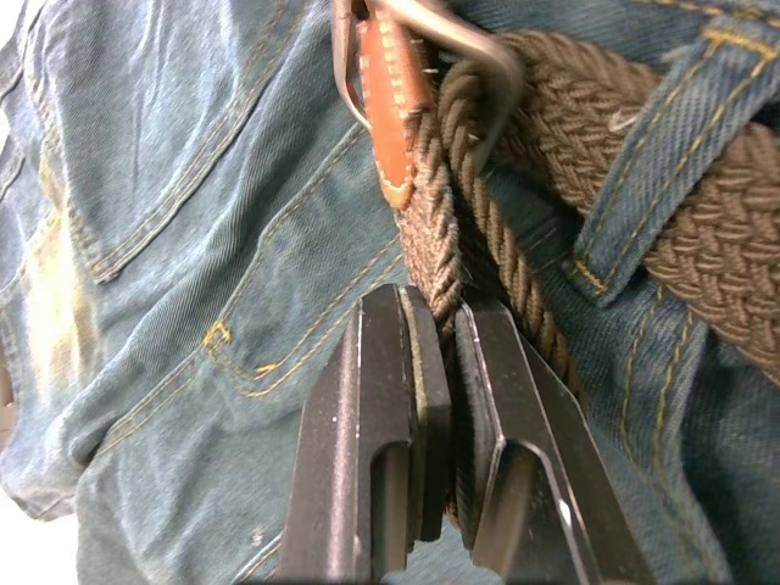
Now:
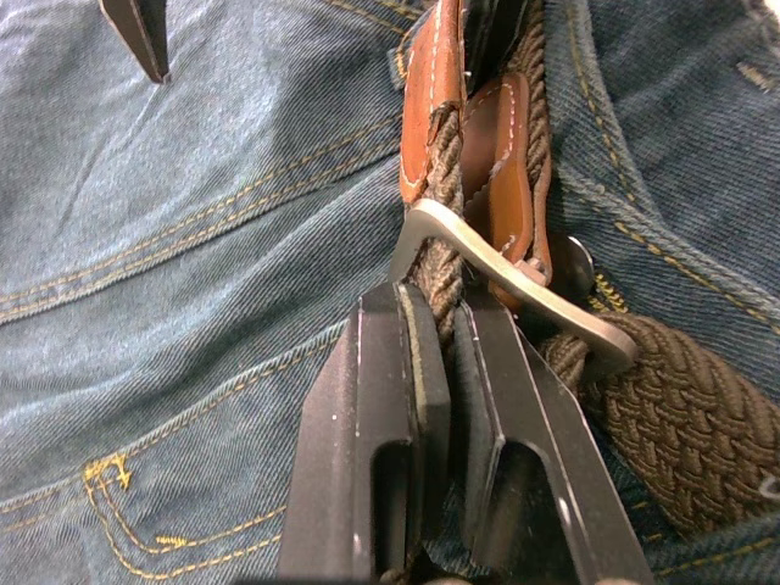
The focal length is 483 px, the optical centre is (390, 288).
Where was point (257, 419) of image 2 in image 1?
[288, 250]
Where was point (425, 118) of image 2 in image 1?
moved
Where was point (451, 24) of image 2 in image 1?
moved
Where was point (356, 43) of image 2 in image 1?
out of view
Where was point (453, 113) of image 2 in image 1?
moved
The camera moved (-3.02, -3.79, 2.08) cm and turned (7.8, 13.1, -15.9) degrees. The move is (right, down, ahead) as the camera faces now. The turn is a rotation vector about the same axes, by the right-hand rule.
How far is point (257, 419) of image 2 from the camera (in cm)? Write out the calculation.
Same point in image 1: (288, 250)
Lens distortion: small
Without the rotation = (288, 250) rotated by (-7.8, -13.1, 15.9) degrees = (173, 270)
Disparity in y = 270 − 419 = -149 px
Pixels from centre = 270 − 288 = -18 px
Depth = (focal length × move down − pixels from centre × move ahead) ÷ disparity = (483 × (-3.79) − (-18) × 2.08) ÷ (-149) = (-1830.57 − (-37.44)) ÷ (-149) = -1793.13 ÷ (-149) = 12.0 cm
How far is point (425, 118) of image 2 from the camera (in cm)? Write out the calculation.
Same point in image 1: it moved, so can't triangulate
Depth by eye ≈ 8.7 cm
